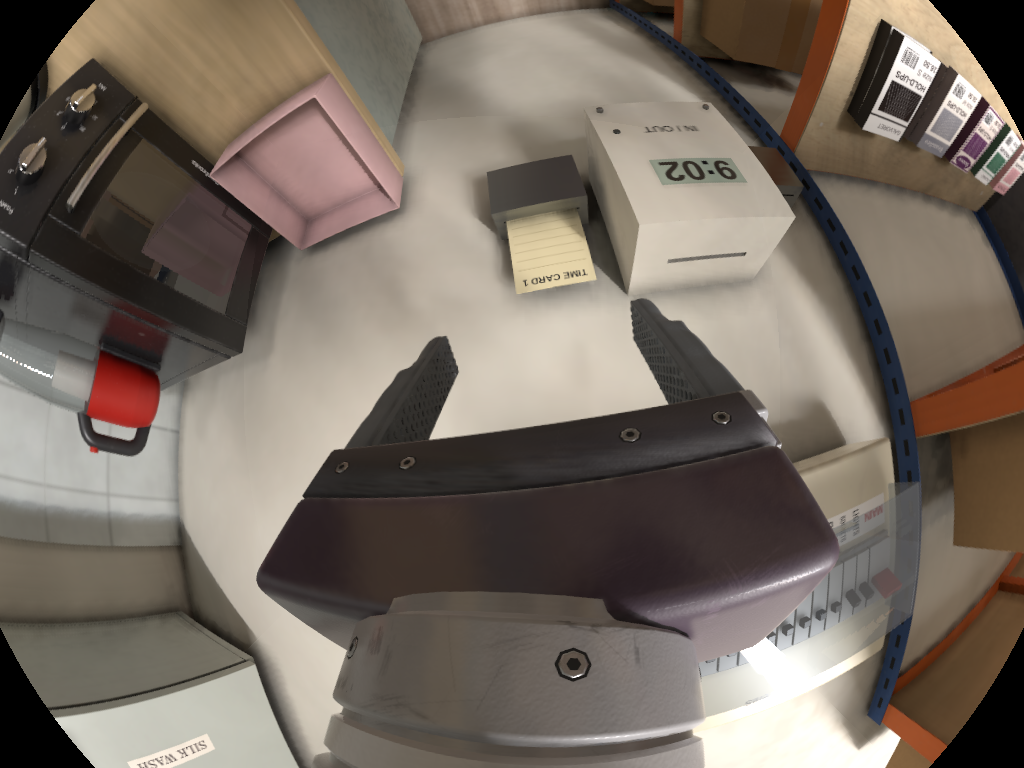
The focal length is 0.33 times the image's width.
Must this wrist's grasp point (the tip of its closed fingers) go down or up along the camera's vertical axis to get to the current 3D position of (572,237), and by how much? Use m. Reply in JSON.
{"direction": "up", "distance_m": 0.135}

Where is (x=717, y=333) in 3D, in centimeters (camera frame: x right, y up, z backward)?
(21.9, 5.4, -31.6)

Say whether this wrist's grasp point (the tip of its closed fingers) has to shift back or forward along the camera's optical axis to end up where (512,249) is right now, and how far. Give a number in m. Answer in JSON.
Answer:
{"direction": "forward", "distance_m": 0.175}

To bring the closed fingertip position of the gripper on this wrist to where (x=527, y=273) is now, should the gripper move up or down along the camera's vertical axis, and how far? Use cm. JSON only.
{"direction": "up", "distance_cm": 9.1}

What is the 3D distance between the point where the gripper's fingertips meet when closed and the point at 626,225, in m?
0.17

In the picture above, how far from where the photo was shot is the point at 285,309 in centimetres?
46.9

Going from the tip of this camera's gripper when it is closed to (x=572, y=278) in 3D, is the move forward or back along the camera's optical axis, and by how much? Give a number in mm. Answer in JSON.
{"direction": "forward", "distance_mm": 152}

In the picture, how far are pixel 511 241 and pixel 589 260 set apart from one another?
91mm

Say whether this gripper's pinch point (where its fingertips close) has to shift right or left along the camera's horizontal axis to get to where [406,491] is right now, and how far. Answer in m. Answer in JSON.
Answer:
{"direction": "left", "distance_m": 0.038}

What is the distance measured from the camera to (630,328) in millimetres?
339

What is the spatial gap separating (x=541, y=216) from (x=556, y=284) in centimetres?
9.6

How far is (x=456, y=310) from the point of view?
389 millimetres

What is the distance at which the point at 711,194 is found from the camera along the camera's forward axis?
0.23m

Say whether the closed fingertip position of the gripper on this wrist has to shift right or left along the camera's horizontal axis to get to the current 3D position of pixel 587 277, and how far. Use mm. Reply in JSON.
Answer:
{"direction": "right", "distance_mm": 62}

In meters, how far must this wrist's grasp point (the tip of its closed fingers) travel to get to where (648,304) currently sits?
0.06

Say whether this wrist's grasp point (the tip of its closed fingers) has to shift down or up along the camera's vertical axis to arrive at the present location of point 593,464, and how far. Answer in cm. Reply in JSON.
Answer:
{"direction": "down", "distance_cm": 4.1}

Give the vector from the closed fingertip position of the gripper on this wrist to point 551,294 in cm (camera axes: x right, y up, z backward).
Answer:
(2.8, 7.3, -18.4)

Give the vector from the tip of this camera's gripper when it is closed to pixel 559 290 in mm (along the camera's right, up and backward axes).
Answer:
(37, 78, -183)

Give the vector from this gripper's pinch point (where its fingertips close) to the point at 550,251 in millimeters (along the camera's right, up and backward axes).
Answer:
(26, 117, -164)

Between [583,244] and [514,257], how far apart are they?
76 mm
